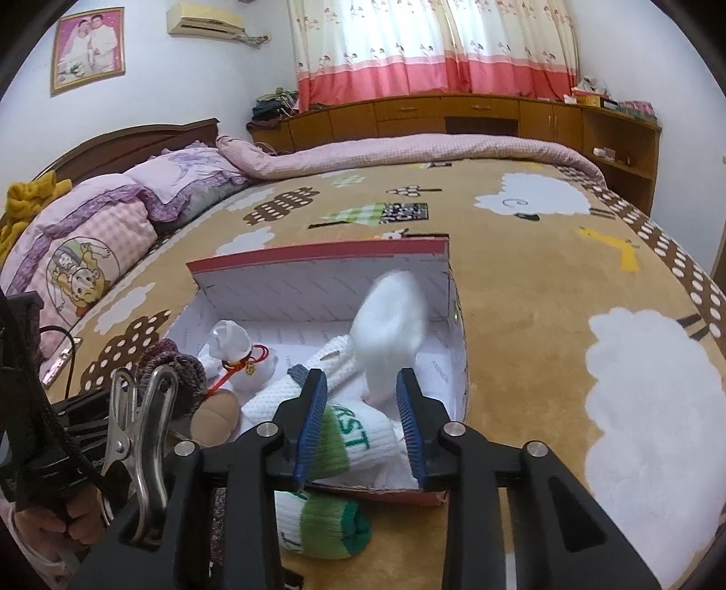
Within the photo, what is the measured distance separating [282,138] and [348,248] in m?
2.464

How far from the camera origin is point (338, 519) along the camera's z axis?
0.104 m

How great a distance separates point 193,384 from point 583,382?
0.308m

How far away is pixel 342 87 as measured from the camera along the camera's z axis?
1916mm

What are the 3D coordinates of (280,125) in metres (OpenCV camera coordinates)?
(-0.738, -1.585, 2.019)

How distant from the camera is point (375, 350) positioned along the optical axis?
0.167 m

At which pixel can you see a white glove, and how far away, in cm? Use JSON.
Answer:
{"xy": [390, 327], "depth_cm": 17.0}

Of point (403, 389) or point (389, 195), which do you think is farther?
point (389, 195)

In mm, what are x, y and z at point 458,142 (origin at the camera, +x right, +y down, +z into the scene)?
(354, -601, 869)

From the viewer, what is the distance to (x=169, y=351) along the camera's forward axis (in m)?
0.181

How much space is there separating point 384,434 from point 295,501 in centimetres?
5.8

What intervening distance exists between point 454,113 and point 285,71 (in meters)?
1.719

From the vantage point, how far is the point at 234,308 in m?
0.303

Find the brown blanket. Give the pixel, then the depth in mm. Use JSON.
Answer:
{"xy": [544, 282], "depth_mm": 276}

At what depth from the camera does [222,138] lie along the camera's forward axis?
3.474ft

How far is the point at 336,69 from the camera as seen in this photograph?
5.920 ft

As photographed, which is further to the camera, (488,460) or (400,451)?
(400,451)

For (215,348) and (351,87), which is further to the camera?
(351,87)

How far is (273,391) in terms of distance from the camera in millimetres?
192
